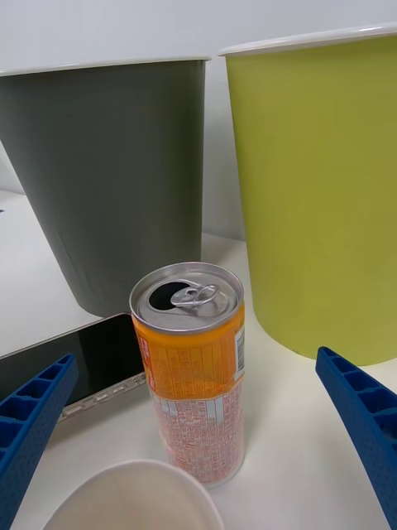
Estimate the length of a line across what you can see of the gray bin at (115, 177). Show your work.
Real size ≈ 15.9 cm
Edge pixels: (27, 196), (201, 184)
Size in the image = √((201 - 27)² + (196 - 184)²) = 174 px
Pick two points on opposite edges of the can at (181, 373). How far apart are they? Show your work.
Real size ≈ 4.7 cm
Edge pixels: (147, 374), (243, 372)
Size in the image = √((243 - 147)² + (374 - 372)²) = 96 px
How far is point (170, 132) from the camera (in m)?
0.26
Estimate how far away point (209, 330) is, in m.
0.13
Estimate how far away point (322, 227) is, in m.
0.20
